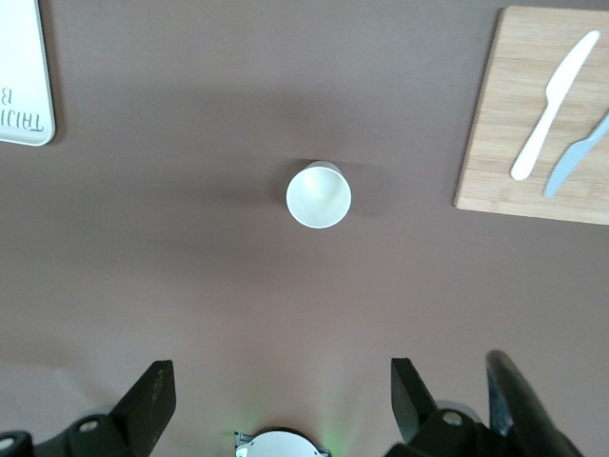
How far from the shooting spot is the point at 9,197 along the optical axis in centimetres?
56.4

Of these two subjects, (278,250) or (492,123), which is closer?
(492,123)

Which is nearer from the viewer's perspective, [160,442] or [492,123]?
[492,123]

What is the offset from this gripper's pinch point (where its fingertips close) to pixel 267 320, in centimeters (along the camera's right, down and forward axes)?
(-5.4, 9.0, 44.5)

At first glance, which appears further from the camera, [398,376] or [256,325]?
[256,325]

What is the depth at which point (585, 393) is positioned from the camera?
610 millimetres

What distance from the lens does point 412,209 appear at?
51.5 cm

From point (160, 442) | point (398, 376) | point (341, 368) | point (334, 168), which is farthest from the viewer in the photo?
point (160, 442)

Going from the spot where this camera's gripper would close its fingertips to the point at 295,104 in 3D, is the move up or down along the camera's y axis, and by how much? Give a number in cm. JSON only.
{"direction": "up", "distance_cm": 22.2}

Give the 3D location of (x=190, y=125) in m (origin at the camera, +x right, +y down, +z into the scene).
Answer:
(-0.157, -0.142, 0.497)

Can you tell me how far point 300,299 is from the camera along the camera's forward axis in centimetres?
58.8

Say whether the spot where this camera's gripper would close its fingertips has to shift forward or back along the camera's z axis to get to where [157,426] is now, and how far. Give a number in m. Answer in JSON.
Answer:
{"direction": "back", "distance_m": 0.032}

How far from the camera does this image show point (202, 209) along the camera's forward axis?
0.543 metres

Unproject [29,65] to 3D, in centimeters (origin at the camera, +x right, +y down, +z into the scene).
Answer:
(-36.7, -21.8, 48.3)

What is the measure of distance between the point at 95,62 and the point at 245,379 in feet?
1.803

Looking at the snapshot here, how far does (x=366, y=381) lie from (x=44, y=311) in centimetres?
58.2

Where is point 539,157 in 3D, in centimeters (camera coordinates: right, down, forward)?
(29.7, -9.3, 46.6)

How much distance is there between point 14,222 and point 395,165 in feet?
1.948

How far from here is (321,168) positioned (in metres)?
0.452

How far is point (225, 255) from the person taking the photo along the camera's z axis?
1.869 ft

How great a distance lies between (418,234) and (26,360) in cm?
75.6

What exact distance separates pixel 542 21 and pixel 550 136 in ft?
0.433

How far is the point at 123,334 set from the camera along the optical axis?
0.650 m

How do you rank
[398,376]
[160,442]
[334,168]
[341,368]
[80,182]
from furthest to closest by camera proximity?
[160,442] > [341,368] > [80,182] > [334,168] > [398,376]

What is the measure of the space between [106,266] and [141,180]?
0.169 meters

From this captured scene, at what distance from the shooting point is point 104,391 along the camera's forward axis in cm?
71.0

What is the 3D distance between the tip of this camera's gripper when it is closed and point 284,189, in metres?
0.375
